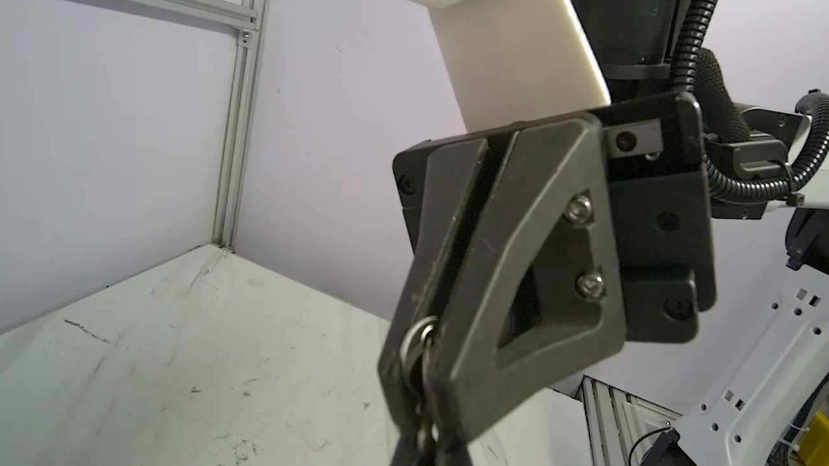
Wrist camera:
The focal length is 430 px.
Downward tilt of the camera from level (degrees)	20°
